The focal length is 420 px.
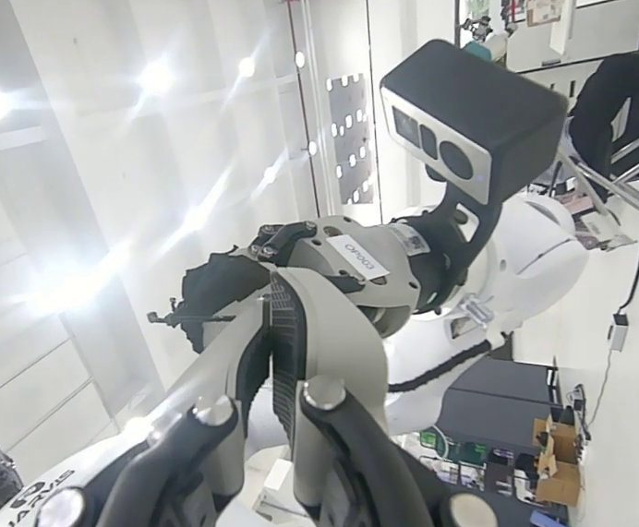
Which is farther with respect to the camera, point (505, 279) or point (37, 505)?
point (37, 505)

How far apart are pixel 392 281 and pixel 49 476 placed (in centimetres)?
40.3

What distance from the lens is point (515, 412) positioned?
431.1 centimetres

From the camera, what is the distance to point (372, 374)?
0.098 m

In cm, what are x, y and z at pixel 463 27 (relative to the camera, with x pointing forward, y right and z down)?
(593.4, 181.5, -306.9)

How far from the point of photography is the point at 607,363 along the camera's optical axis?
3.363 metres

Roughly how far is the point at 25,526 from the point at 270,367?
366 millimetres

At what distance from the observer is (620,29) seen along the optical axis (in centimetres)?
295.2

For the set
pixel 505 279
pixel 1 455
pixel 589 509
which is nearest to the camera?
pixel 505 279

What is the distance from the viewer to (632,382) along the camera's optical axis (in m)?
2.803

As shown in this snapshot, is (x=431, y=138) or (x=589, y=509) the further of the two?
(x=589, y=509)

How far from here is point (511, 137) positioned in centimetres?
15.5

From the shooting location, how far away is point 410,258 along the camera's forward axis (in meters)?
0.241

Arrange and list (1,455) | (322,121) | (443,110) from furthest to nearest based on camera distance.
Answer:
(322,121) → (1,455) → (443,110)

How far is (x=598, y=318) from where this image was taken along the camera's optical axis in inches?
143.83

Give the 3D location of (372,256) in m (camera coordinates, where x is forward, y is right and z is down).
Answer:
(0.228, 0.026, -0.003)

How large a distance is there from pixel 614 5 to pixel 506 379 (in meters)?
3.289

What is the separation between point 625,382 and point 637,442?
0.417 metres

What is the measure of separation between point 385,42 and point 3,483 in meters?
6.822

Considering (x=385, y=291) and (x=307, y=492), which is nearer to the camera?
(x=307, y=492)

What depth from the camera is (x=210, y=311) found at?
0.570 feet

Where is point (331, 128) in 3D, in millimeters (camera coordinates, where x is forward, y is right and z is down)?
(6643, 131, -2065)

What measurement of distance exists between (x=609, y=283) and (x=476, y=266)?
3.778 m
